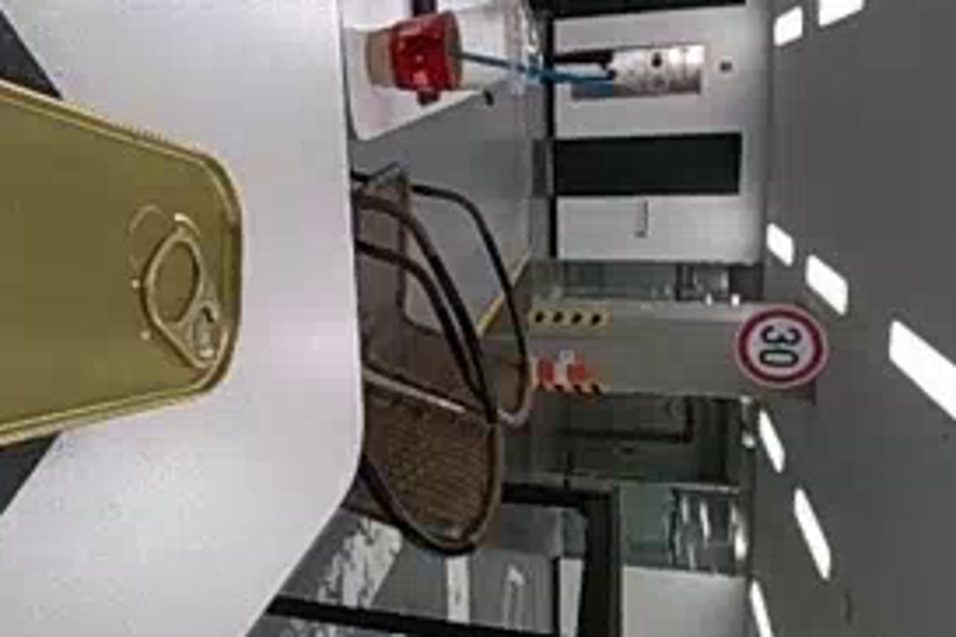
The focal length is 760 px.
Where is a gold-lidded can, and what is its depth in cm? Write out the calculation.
Position in the image: (47, 271)
Opposite edges: (45, 434), (52, 98)
Size in the image = √((52 - 45)² + (434 - 98)²) = 336 px
Real size ≈ 5.7 cm
Distance from the camera = focal length × real size / size in the image = 760 × 5.7 / 336 = 12.9 cm
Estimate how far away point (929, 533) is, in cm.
434.5
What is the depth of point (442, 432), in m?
1.40
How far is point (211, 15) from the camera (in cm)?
27.7
